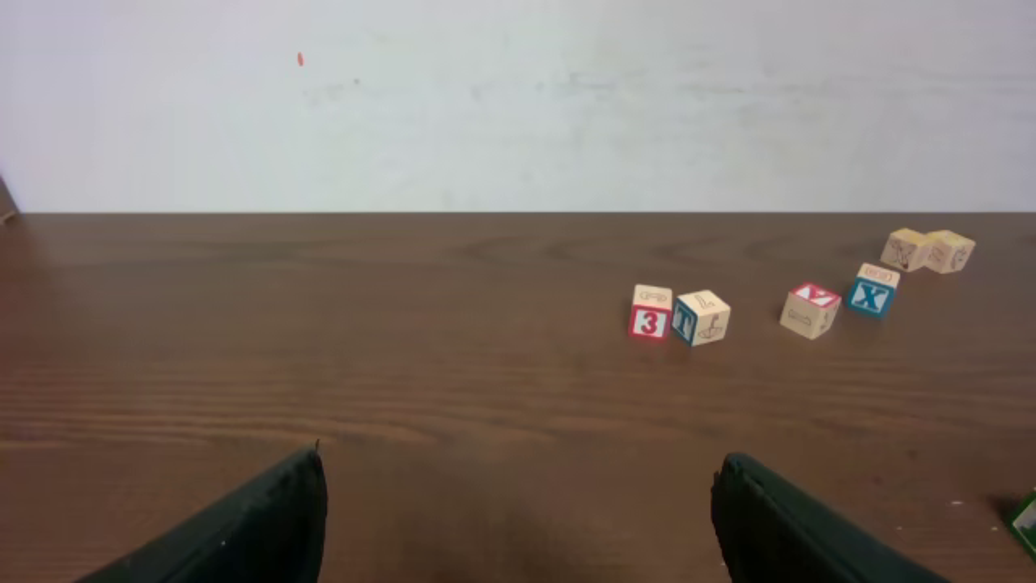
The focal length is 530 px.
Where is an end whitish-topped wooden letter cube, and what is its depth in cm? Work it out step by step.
Location: (653, 298)
Edge pixels: (647, 338), (654, 286)
Span in the image = √((654 − 647)² + (338 − 286)²) = 52 px
True span ≈ 4.0 cm
Depth = focal length × true span ÷ span in the image = 530 × 4.0 ÷ 52 = 40.8 cm
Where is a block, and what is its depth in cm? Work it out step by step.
Location: (700, 310)
Edge pixels: (672, 323), (729, 312)
Span in the image = √((729 − 672)² + (323 − 312)²) = 58 px
True span ≈ 4.3 cm
Depth = focal length × true span ÷ span in the image = 530 × 4.3 ÷ 58 = 39.3 cm
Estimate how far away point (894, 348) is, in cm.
40.1
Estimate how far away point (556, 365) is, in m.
0.382
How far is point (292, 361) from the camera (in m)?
0.380
